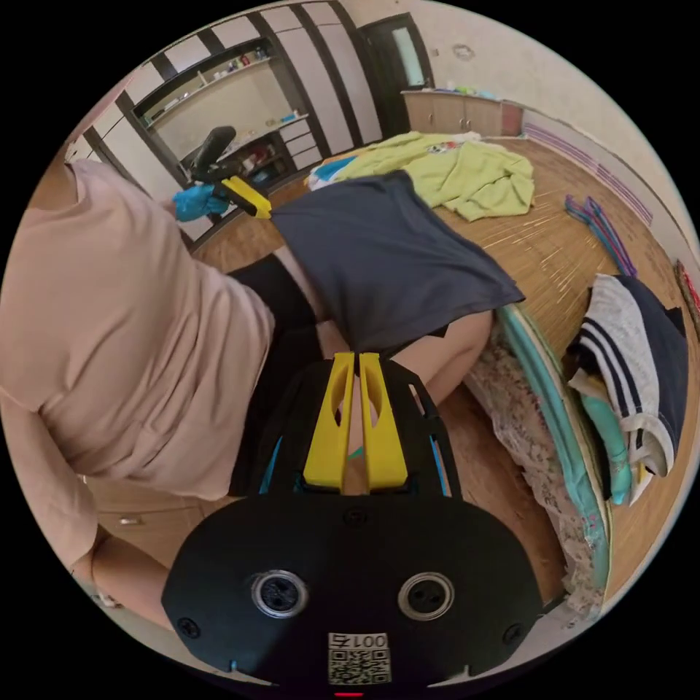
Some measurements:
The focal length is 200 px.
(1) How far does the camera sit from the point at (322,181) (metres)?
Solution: 0.653m or so.
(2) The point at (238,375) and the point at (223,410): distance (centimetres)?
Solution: Around 4.6cm, point to point.
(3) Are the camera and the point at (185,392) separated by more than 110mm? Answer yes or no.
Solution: yes
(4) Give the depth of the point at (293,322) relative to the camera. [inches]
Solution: I'd estimate 13.2in.
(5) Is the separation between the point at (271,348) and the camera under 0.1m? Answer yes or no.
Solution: no
